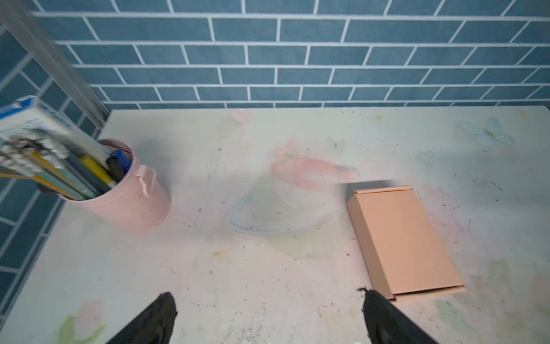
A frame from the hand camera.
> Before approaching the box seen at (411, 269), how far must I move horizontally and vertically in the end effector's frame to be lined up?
8.1 in right; 5.1 in down
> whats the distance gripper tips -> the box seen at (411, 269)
Around 10.8 in
